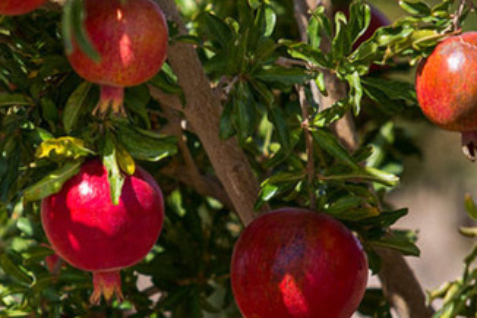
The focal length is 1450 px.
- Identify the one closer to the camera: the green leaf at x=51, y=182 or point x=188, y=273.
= green leaf at x=51, y=182
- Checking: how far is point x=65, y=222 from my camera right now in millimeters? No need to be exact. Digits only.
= 1178
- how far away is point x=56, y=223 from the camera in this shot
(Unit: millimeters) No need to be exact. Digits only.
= 1184
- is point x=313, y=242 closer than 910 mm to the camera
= No.
